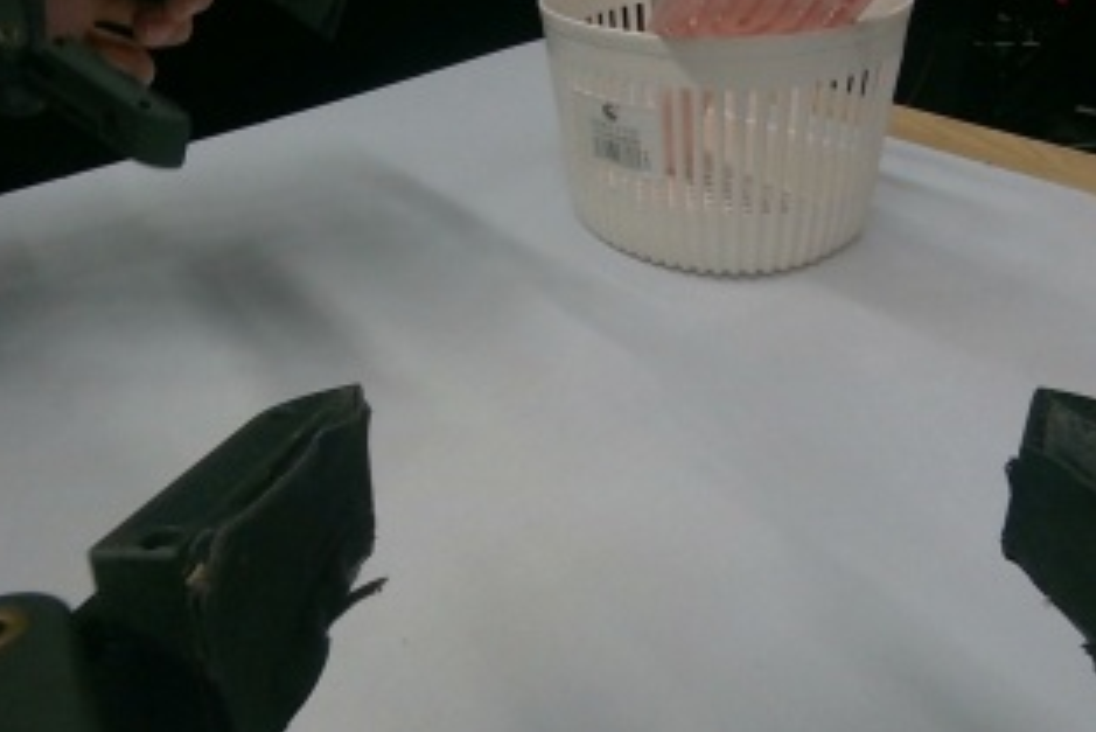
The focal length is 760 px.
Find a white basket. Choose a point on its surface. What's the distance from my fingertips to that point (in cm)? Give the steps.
Where the fingertips would meet: at (671, 428), depth ≈ 11.2 cm
White basket: at (723, 131), depth ≈ 28.6 cm
Ahead = object depth − fingertip depth = 28.6 − 11.2 = 17.4 cm
Right of the fingertips ≈ 3.3 cm
Down from the fingertips ≈ -10.2 cm
Distance = √(ahead² + right² + down²) = √(17.4² + 3.3² + (-10.2)²) = 20.4 cm
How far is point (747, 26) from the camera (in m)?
0.27
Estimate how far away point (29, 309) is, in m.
0.35
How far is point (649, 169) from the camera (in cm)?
30.6
